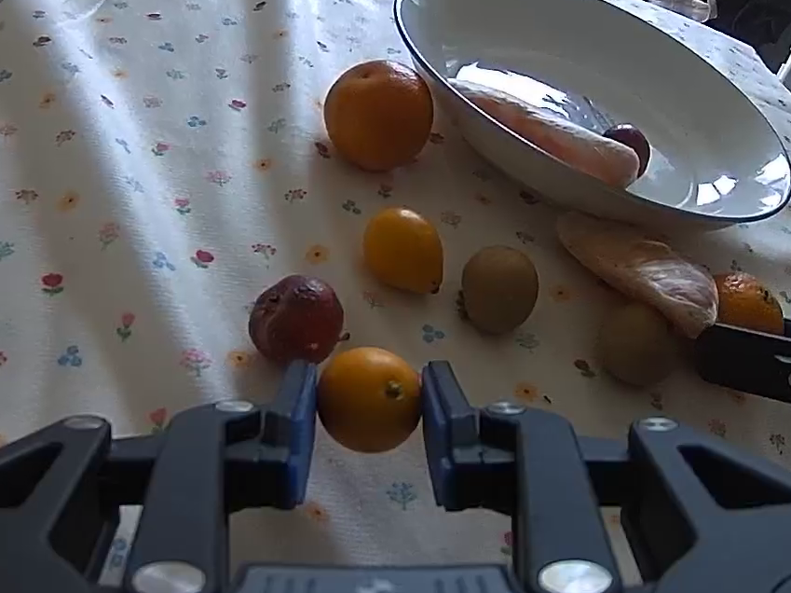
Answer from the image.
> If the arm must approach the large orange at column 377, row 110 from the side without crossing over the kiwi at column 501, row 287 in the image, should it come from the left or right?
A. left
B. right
A. left
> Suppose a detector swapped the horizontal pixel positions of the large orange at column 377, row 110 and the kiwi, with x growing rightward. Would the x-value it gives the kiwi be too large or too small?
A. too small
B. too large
A. too small
